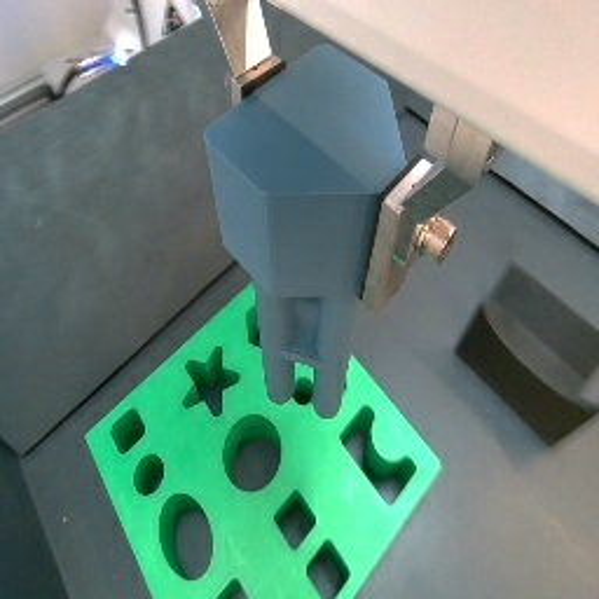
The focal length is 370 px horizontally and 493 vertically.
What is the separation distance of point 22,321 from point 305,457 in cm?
29.9

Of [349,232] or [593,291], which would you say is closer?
[349,232]

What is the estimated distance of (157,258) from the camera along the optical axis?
1.408 ft

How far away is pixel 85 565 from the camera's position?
0.334 m

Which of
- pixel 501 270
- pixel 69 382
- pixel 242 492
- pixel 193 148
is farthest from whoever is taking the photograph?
pixel 501 270

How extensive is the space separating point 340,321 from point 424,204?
0.216 ft

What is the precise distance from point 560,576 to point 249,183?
15.25 inches

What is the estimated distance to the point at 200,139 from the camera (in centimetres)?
44.0

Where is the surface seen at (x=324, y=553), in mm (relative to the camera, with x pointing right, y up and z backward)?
(28, -165, -319)

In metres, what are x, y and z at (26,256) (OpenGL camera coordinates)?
(-0.265, 0.034, -0.362)

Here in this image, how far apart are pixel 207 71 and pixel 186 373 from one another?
0.914 feet

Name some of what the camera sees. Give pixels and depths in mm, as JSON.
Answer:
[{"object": "green board", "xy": [354, 504], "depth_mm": 307}]

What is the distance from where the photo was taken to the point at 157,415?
344 millimetres

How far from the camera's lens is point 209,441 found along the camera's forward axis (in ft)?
1.093

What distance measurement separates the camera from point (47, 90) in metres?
0.722

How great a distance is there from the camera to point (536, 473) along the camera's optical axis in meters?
0.362

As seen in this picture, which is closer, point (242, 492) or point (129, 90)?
point (242, 492)

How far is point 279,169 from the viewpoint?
0.124 meters
